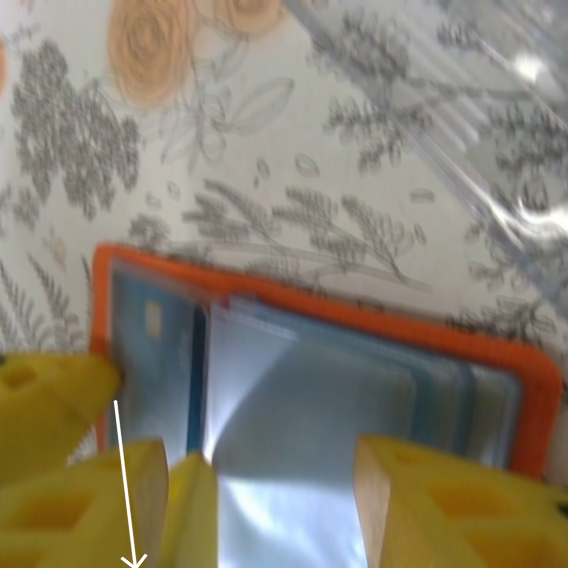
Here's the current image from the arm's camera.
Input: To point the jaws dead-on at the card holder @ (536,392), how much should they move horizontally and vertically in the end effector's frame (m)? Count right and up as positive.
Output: 0.053, 0.015
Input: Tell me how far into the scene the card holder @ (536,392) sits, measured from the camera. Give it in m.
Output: 0.088
